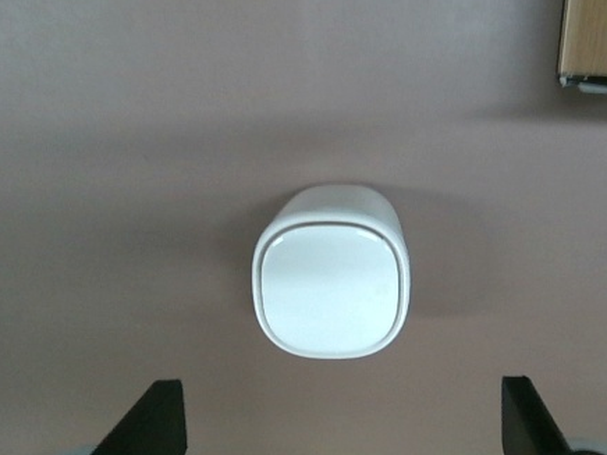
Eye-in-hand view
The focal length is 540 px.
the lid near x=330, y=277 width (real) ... 11.9 centimetres
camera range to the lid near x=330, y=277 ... 45.1 centimetres
